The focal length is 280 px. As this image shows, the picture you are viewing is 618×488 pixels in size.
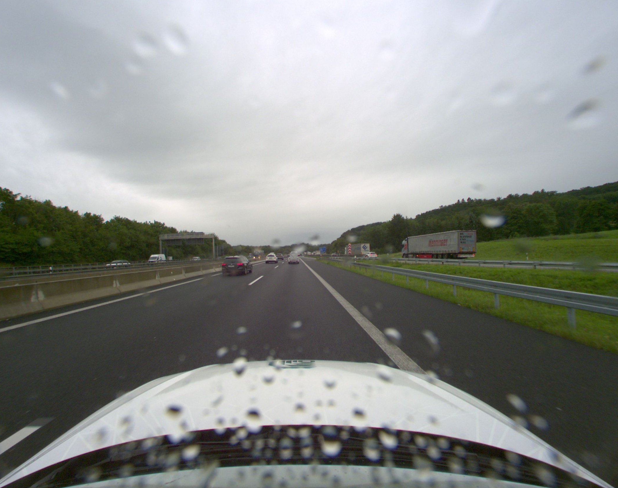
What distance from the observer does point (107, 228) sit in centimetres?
6643

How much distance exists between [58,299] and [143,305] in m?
2.56

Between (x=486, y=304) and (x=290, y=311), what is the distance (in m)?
5.34

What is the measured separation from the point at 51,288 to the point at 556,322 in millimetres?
12863

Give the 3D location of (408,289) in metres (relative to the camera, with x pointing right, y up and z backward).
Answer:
(4.01, -1.87, -11.94)

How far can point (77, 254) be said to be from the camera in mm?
54327

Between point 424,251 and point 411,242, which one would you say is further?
point 411,242

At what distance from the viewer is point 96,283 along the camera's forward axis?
391 inches

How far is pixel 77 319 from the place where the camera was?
6.44 meters

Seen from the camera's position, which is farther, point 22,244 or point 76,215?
point 76,215

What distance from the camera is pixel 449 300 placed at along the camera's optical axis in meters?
9.40

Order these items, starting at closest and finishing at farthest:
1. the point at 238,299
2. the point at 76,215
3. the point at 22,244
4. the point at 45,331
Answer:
the point at 45,331, the point at 238,299, the point at 22,244, the point at 76,215

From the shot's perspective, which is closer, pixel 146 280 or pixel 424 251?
pixel 146 280

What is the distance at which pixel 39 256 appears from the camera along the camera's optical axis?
45020mm

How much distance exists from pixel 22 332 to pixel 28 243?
52817 mm

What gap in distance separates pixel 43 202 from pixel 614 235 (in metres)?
95.5

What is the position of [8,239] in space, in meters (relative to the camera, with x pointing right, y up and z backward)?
(-46.19, 0.77, -40.10)

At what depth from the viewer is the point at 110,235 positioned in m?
63.0

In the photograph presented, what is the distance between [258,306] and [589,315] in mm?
8110

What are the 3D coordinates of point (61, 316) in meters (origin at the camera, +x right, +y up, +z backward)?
(-6.46, -1.86, -6.84)

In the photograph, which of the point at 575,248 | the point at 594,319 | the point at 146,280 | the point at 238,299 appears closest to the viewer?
the point at 594,319

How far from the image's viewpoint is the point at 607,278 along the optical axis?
8.90 metres

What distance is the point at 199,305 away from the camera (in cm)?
846
